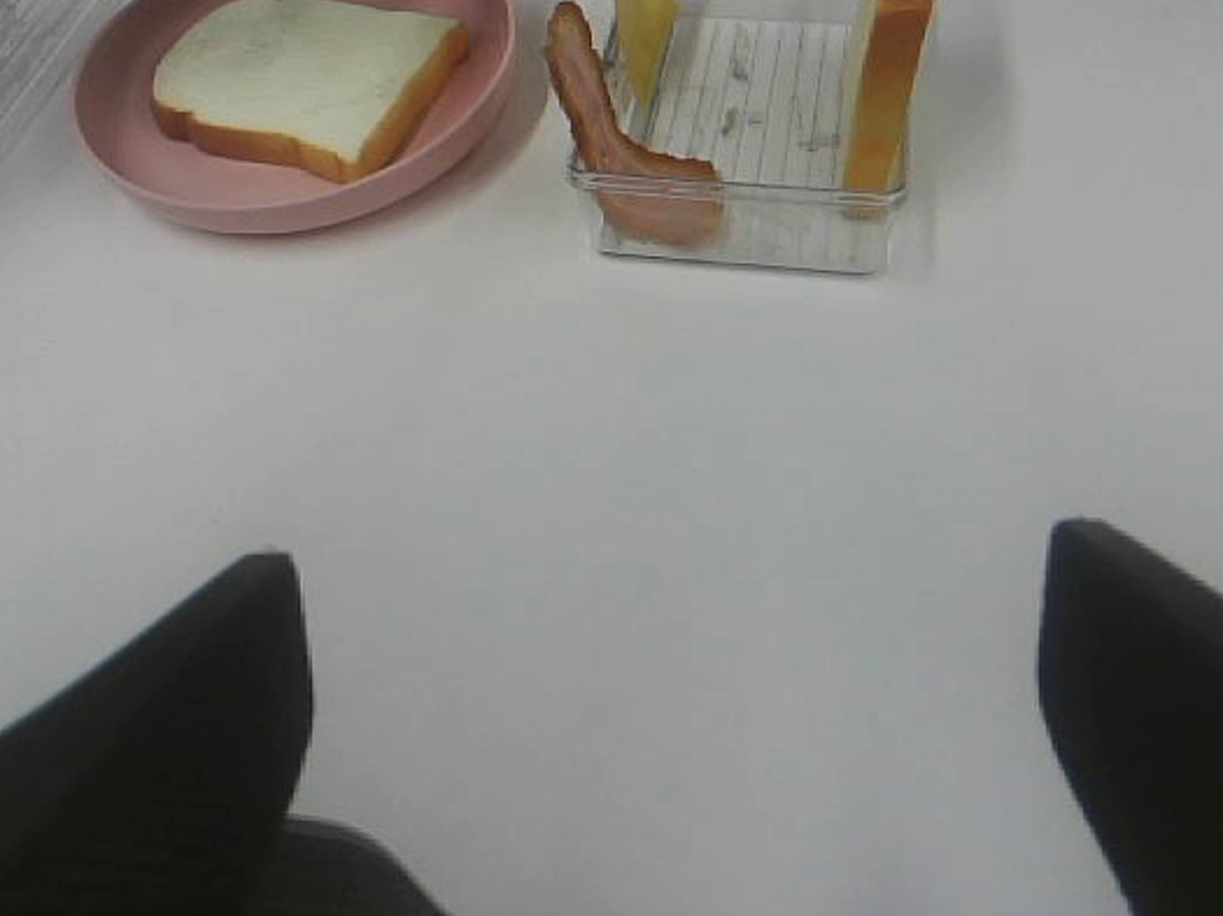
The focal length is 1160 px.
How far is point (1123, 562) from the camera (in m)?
0.11
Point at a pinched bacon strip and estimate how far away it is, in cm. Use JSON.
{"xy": [679, 222], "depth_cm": 46.6}
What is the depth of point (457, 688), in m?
0.37
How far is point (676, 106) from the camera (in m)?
0.55
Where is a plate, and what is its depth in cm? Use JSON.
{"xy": [201, 192], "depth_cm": 52.1}
